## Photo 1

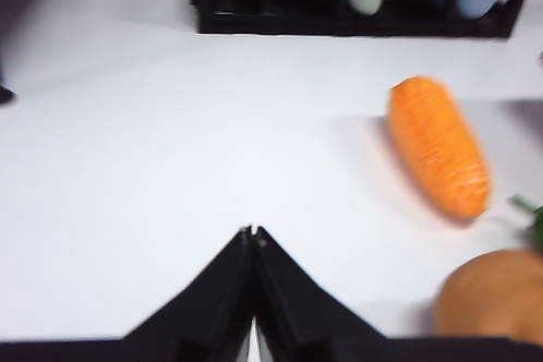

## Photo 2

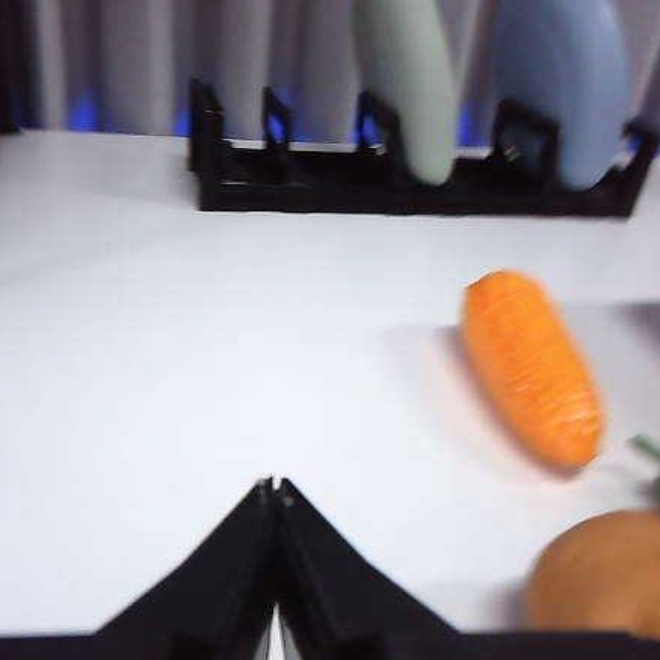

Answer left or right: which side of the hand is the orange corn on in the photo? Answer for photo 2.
right
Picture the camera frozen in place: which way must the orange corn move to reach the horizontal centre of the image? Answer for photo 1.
left
